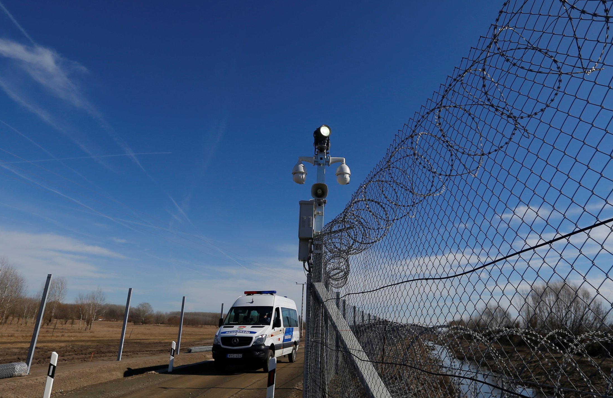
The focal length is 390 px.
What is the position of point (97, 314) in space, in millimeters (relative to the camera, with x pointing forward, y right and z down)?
(76254, -39284, 21852)

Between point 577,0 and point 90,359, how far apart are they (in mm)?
18293

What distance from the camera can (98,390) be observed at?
8562 millimetres

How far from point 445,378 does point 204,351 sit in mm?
13455

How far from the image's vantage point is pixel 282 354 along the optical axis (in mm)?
13914

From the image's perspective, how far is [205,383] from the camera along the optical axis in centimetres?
976

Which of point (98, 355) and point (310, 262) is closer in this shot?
point (310, 262)

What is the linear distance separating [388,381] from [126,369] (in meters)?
9.48

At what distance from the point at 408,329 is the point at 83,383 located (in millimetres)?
8735

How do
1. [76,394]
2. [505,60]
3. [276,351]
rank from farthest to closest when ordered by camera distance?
1. [276,351]
2. [76,394]
3. [505,60]

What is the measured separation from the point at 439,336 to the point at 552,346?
87cm

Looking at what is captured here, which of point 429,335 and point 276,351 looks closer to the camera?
point 429,335

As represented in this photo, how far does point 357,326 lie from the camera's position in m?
5.66

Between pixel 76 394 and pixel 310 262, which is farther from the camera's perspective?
pixel 76 394

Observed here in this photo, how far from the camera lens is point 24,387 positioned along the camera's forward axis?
7.73 m

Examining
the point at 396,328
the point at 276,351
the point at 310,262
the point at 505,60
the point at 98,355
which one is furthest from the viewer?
the point at 98,355

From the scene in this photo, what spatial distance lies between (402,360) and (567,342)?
1.81 metres

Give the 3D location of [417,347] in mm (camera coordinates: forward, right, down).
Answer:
(3251, 922, 1226)

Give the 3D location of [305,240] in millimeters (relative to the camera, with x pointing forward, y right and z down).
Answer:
(6470, -9, 672)

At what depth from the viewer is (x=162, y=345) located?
2517cm

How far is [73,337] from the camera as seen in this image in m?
35.8

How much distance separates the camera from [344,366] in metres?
4.55

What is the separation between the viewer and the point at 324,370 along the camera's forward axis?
6307mm
